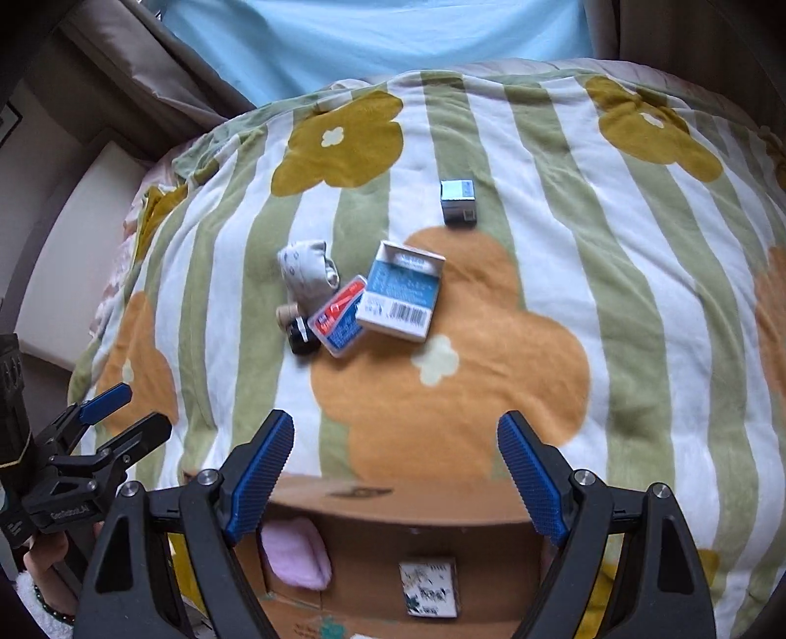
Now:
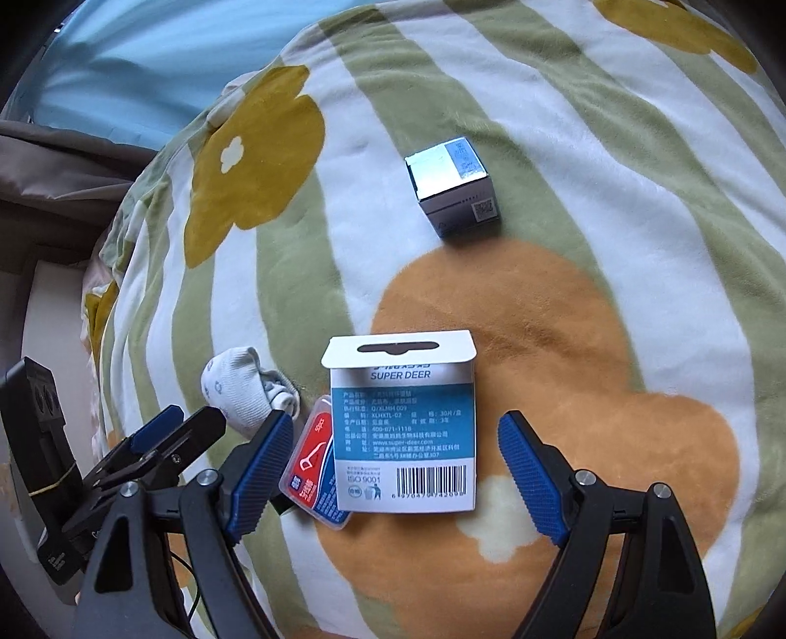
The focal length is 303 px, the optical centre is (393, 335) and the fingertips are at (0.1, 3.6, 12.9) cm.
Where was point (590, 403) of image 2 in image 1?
[496, 310]
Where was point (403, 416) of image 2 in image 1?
[404, 280]
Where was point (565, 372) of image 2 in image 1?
[485, 294]
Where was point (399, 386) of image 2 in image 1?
[407, 267]
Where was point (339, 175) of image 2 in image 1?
[402, 178]
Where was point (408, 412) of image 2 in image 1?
[407, 279]
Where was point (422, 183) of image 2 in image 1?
[444, 195]
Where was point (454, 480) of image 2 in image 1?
[418, 318]
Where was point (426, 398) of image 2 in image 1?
[417, 276]
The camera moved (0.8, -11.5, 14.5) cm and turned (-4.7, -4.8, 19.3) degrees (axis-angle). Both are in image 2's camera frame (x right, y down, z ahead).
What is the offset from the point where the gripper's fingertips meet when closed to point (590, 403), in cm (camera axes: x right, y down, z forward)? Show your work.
In image 1: (496, 310)
Lens distortion: too large to triangulate
Estimated depth ≈ 11.9 cm
Right of the camera ≈ 9.4 cm
Down from the camera ≈ 3.3 cm
From the fingertips = (right, down, depth) − fingertips = (9.4, 3.3, 11.9) − (0.1, 3.6, 12.9) = (9.3, -0.3, -1.0) cm
Between the fingers? no
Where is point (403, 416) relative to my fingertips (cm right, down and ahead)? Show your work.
In image 1: (404, 280)
Lens distortion: small
Without the rotation = (404, 280) rotated by (4.7, 4.8, -19.3) degrees = (406, 249)
Shift in y = 249 − 416 = -167 px
Pixels from centre = 249 − 335 = -86 px
Depth = (focal length × move down − pixels from centre × move ahead) ÷ shift = (303 × (-11.5) − (-86) × 14.5) ÷ (-167) = (-3484.5 − (-1247)) ÷ (-167) = -2237.5 ÷ (-167) = 13.4 cm
Right of the camera = (x − centre x) × depth ÷ focal length = (403 − 393) × 13.4 ÷ 303 = 0.4 cm
Down from the camera = (y − centre y) × depth ÷ focal length = (416 − 335) × 13.4 ÷ 303 = 3.6 cm
From the fingertips = (right, down, depth) − fingertips = (0.4, 3.6, 13.4) − (0.1, 3.6, 12.9) = (0.3, 0.0, 0.5) cm
Between the fingers? yes
